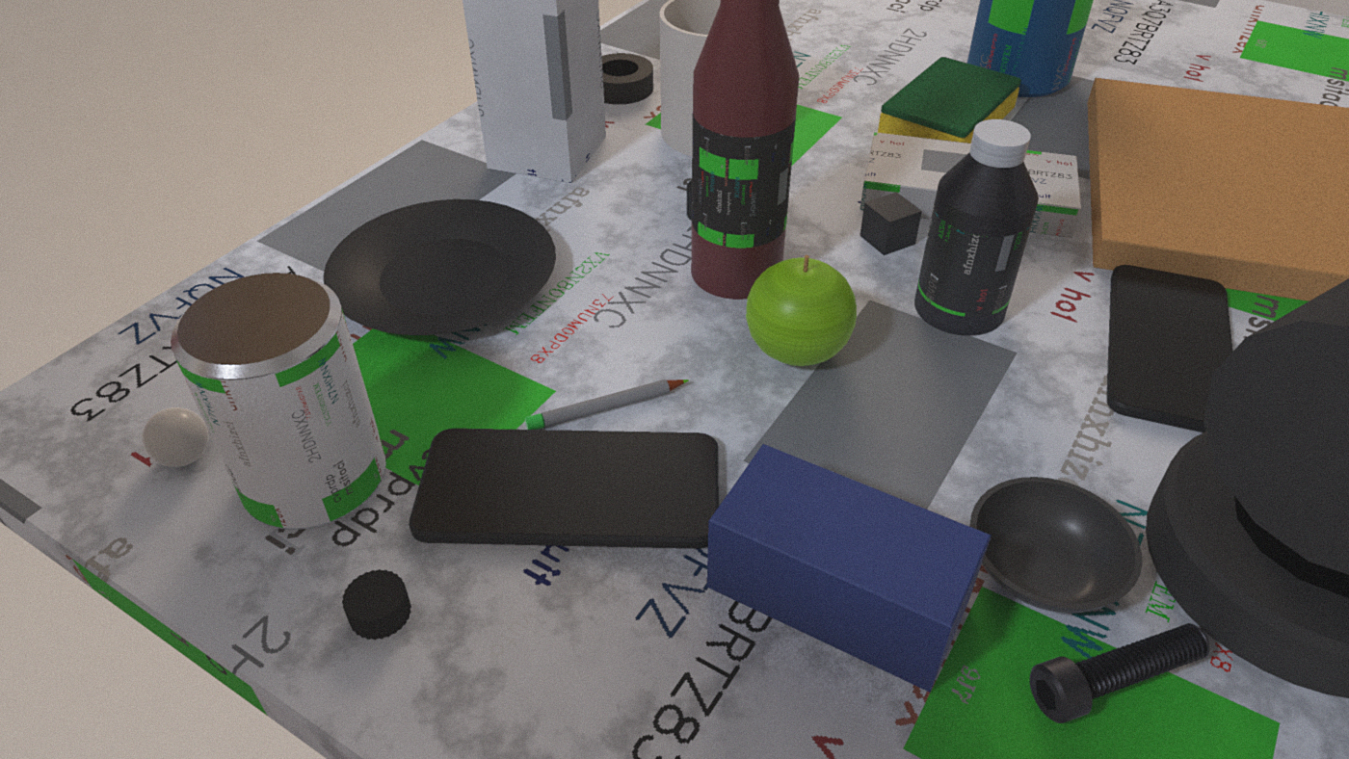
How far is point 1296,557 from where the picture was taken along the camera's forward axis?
428mm

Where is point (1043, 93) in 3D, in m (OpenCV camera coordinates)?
(0.307, -0.238, 0.826)

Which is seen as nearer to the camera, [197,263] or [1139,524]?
[1139,524]

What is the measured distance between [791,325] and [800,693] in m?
0.204

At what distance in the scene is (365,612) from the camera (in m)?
0.444

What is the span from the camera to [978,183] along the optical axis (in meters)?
0.548

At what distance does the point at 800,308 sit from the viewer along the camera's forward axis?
54.5 cm

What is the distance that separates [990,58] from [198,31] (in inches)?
117.36

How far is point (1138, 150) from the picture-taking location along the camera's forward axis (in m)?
0.722

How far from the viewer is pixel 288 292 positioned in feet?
1.509

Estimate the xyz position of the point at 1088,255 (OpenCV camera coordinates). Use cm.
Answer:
(27.8, -8.3, 66.6)

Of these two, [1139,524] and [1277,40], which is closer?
[1139,524]

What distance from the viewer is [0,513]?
522 millimetres

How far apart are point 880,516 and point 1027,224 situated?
222 mm

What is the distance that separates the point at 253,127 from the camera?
2.642 meters

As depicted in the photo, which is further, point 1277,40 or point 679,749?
point 1277,40

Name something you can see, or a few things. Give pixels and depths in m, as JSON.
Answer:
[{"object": "cap", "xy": [377, 604], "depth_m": 0.447}, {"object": "box", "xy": [845, 563], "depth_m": 0.418}]

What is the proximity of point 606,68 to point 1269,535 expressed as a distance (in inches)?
24.29
